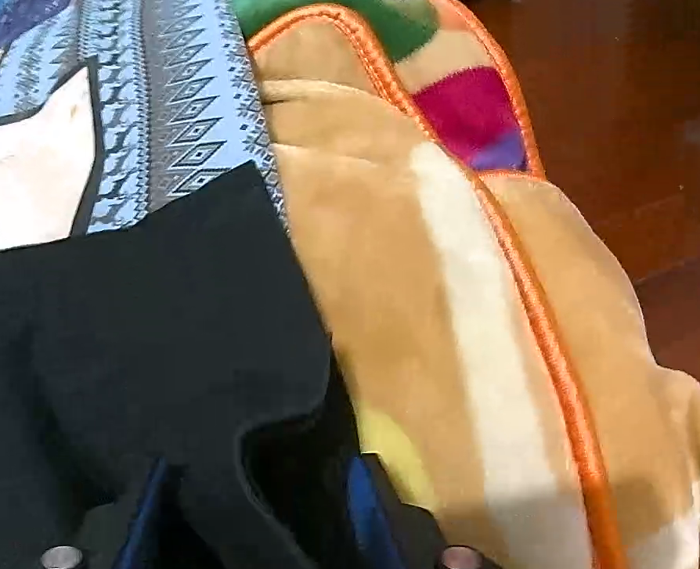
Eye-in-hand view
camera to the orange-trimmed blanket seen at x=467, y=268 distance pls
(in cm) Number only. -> 14.7
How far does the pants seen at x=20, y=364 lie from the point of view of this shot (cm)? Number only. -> 11.8
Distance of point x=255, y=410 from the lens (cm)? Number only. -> 11.6
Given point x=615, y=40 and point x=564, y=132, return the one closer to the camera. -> point x=564, y=132
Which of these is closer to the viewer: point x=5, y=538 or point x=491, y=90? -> point x=5, y=538
